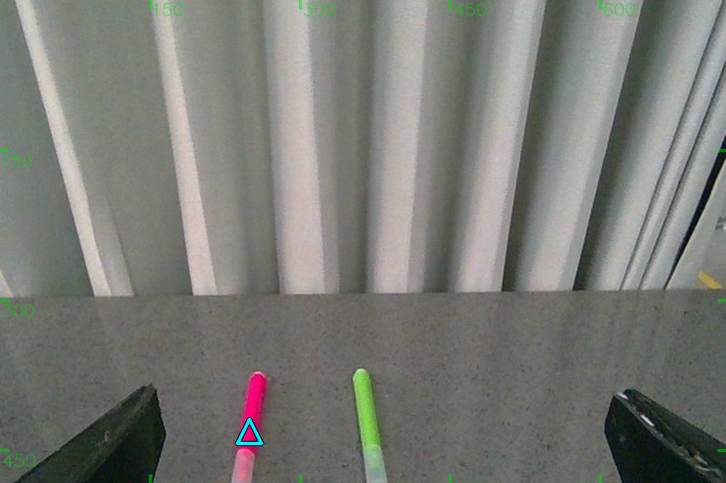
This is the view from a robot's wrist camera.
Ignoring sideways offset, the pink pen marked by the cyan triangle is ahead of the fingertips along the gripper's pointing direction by 25.3cm.
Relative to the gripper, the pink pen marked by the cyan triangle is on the left.
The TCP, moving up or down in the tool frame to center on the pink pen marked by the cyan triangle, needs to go 26.4cm down.
